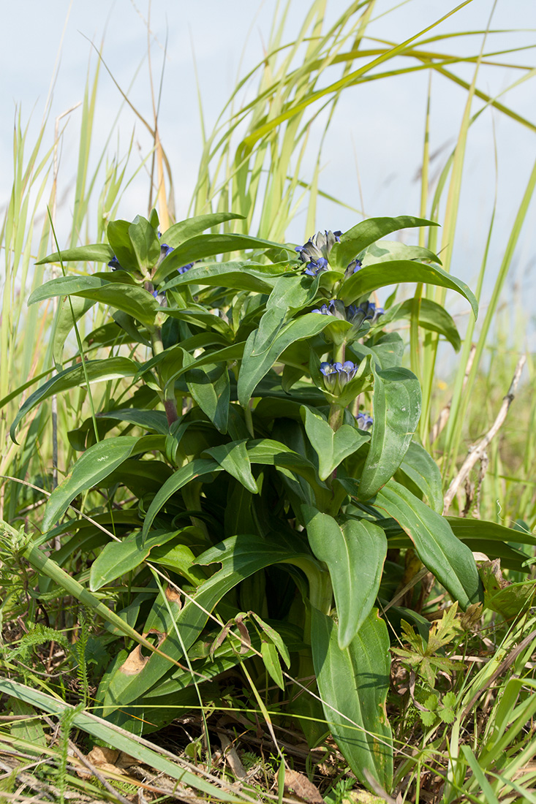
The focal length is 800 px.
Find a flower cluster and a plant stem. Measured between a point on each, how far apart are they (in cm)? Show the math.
Flower cluster: at (352, 311), depth: about 44.8 cm
Plant stem: at (166, 391), depth: about 48.5 cm
Offset in the image plane: about 11.7 cm
Depth offset = 48.5 - 44.8 = 3.7 cm
Total distance = sqrt(offset in the image plane^2 + depth offset^2) = sqrt(11.7^2 + 3.7^2) = 12.3 cm
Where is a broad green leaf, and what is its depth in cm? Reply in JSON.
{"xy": [202, 603], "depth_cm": 42.5}
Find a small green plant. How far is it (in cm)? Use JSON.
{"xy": [257, 460], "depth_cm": 42.8}
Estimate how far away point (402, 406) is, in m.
0.415
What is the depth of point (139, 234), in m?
0.463
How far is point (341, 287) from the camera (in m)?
0.441
